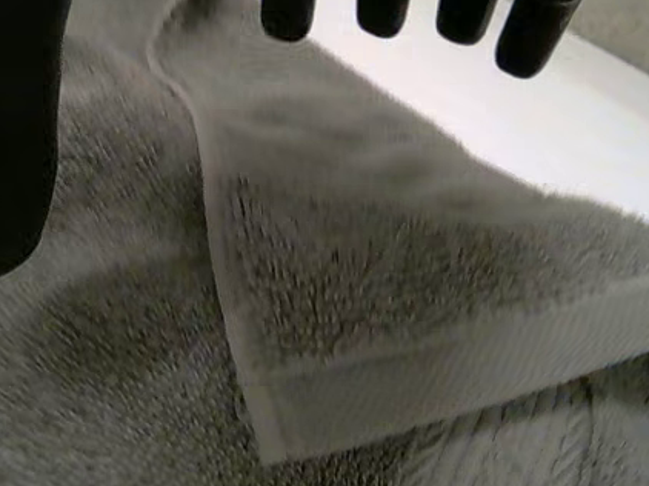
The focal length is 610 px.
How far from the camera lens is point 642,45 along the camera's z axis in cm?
61.8

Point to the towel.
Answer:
[76,437]

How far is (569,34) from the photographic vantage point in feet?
2.142

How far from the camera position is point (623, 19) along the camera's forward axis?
2.042 feet

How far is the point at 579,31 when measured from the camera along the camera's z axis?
0.653 m

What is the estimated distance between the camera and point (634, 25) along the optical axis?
618 mm
